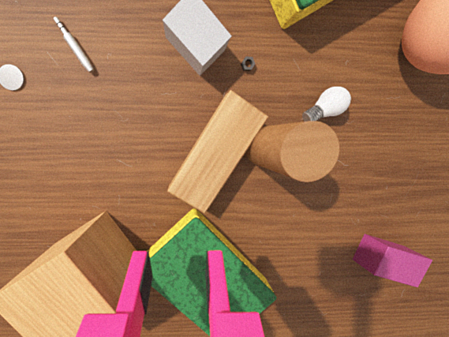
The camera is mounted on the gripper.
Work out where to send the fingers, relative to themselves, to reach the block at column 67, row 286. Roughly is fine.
7 cm to the left; 1 cm down; 1 cm back

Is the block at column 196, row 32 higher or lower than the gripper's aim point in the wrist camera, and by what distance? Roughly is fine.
12 cm up

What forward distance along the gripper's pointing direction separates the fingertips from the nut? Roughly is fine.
About 12 cm

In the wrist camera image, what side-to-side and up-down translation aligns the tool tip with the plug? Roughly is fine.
8 cm to the left; 11 cm up

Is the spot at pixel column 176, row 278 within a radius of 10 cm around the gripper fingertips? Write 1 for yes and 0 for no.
1

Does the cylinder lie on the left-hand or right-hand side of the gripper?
Right

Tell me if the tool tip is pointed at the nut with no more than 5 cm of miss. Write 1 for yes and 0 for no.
0

